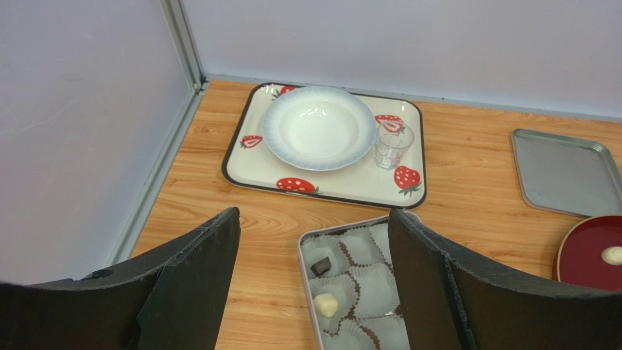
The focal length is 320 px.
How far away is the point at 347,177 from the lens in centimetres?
56.0

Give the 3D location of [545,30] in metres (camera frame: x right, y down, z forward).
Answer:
(0.416, -0.267, 0.563)

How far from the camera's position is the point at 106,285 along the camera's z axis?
0.197 ft

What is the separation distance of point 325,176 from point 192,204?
229 millimetres

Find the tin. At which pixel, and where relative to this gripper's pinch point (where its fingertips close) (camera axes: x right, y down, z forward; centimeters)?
(302, 256), offset (-1.8, 8.9, 28.4)

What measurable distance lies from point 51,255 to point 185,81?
0.43 metres

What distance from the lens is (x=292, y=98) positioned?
0.62 meters

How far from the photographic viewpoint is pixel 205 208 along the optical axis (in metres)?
0.52

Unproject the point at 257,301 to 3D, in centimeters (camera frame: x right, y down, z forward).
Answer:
(-8.1, 17.3, 44.0)

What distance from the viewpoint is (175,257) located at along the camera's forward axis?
0.09m

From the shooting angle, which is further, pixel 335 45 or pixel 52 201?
pixel 335 45

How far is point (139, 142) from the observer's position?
1.821 ft

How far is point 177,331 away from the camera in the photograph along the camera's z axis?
0.08m

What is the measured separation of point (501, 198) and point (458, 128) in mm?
172

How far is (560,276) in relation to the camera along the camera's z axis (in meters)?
0.47

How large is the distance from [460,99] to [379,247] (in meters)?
0.43

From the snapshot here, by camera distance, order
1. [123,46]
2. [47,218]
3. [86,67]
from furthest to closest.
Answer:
[123,46]
[86,67]
[47,218]
